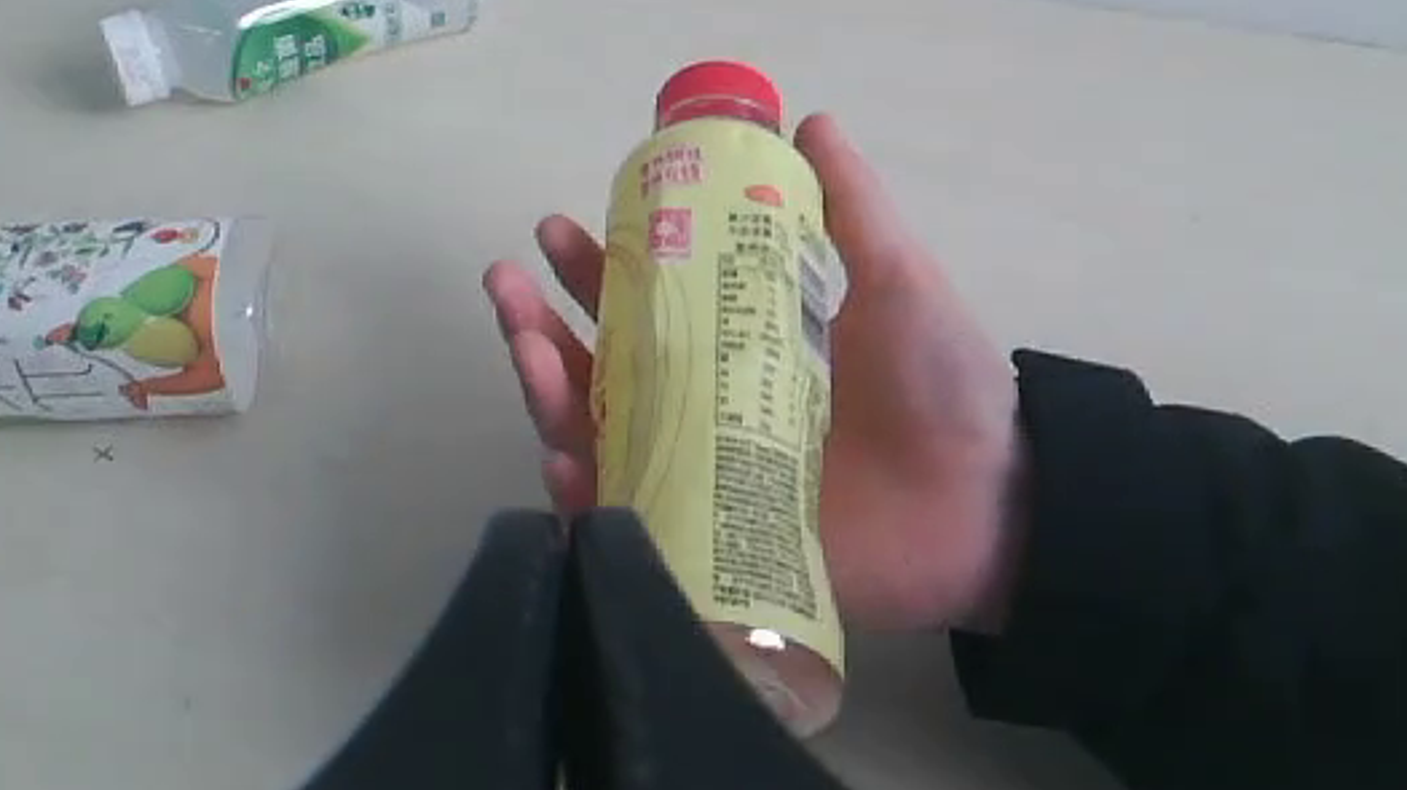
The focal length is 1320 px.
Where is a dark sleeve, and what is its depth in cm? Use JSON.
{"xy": [1215, 614], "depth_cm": 29.8}
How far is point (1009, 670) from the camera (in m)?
0.31
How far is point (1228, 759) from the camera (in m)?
0.30
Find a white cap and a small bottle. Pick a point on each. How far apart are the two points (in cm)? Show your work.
White cap: at (129, 30), depth ~ 57.3 cm
Small bottle: at (46, 320), depth ~ 44.2 cm
Offset across the image ~ 11.8 cm
Depth offset = 57.3 - 44.2 = 13.1 cm
Distance = sqrt(offset across the image**2 + depth offset**2) = sqrt(11.8**2 + 13.1**2) = 17.6 cm
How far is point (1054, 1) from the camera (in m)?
0.65
